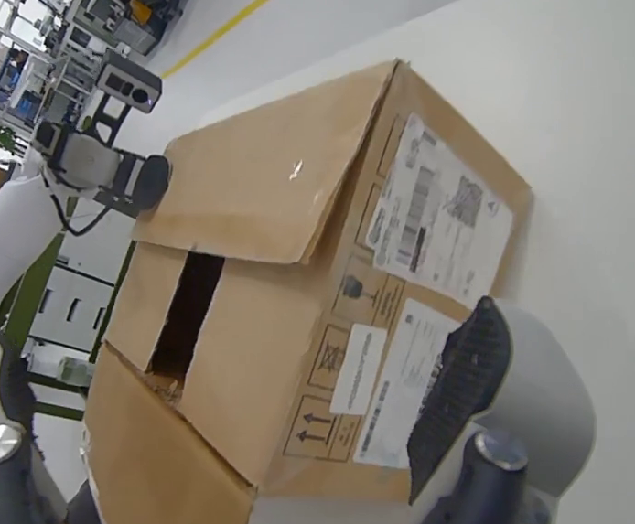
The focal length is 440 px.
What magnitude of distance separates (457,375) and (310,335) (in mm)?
127

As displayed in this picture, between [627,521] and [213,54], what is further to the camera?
[213,54]

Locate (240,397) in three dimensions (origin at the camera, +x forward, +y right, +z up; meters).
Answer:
(0.236, -0.045, -0.076)

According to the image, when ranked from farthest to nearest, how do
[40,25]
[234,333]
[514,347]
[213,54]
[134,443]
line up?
[40,25]
[213,54]
[134,443]
[234,333]
[514,347]

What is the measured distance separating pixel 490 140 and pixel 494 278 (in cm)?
12.3

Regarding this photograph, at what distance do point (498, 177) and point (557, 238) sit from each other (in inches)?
2.33

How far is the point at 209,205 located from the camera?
33.3 centimetres

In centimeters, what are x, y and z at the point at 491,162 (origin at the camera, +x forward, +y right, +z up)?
(29.5, 10.6, 6.2)

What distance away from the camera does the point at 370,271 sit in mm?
236

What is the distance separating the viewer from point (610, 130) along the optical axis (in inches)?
12.36

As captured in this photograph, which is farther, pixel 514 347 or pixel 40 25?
pixel 40 25

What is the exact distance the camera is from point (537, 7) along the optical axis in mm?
390

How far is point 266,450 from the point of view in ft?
0.69

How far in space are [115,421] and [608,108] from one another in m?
0.44

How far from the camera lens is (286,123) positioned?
293 millimetres

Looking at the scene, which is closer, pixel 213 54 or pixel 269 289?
pixel 269 289

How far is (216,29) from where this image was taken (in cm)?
293.1

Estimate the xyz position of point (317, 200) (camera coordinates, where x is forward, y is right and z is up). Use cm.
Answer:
(24.4, -0.3, 3.3)

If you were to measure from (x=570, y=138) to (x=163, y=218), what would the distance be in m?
0.33

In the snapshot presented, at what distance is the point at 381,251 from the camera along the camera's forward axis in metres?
0.24

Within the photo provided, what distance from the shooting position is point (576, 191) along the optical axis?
316 mm

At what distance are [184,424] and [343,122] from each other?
21.3 centimetres

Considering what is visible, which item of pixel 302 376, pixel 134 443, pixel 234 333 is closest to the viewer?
pixel 302 376
